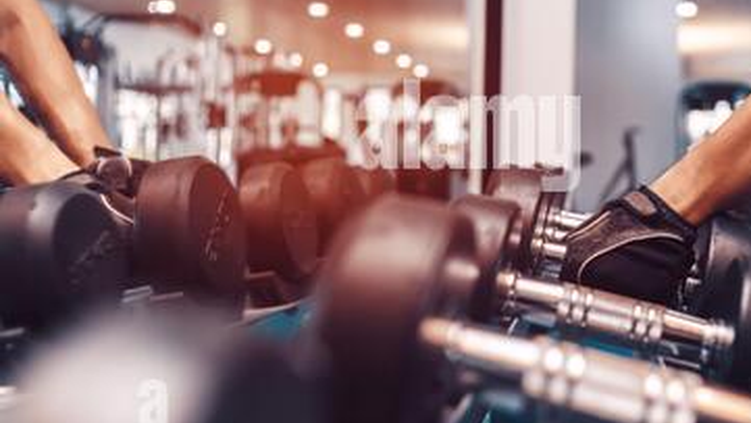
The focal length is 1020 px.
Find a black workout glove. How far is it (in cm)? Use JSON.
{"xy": [633, 249], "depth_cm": 69.8}
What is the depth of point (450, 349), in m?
0.429
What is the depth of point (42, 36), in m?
0.977
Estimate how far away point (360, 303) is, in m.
0.395
